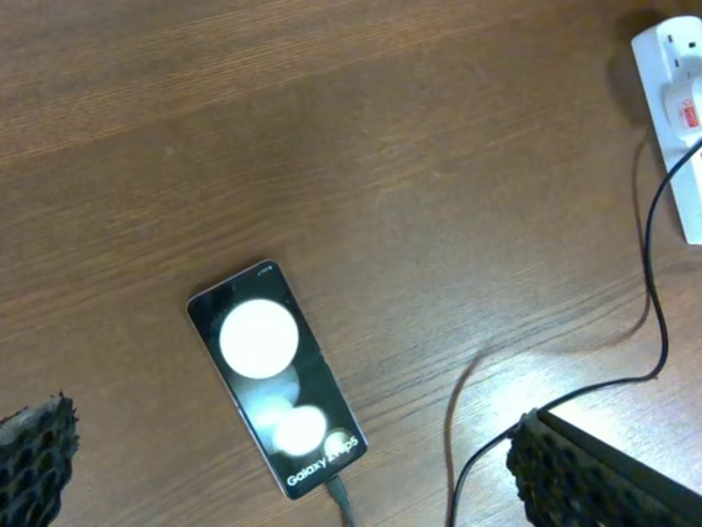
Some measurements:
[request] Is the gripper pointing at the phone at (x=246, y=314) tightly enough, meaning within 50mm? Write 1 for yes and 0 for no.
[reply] 0
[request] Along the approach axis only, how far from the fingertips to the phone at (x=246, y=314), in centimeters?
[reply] 21.3cm
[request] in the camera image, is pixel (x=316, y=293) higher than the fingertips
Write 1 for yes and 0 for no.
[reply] 1
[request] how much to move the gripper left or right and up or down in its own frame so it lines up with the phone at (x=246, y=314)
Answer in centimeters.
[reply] left 4.0cm and down 10.6cm
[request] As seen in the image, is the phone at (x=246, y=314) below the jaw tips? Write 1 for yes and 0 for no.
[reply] 0
